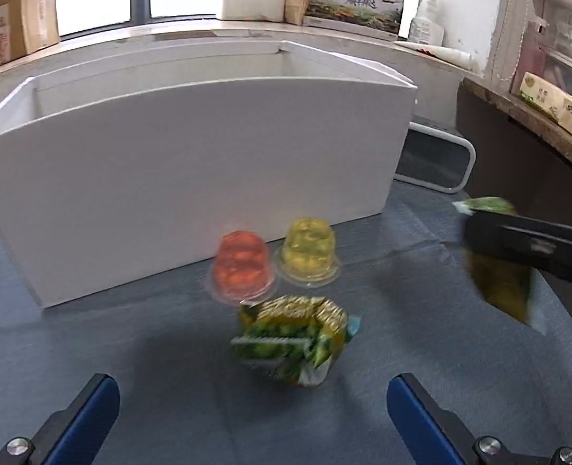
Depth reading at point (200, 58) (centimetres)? 31.0
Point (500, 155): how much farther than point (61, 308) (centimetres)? 60.7
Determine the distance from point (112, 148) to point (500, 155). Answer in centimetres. 96.8
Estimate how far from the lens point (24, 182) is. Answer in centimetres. 12.0
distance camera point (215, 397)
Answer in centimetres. 14.3
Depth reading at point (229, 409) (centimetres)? 14.0
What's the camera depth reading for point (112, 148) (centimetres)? 13.9
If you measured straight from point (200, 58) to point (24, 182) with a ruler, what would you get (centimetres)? 25.3
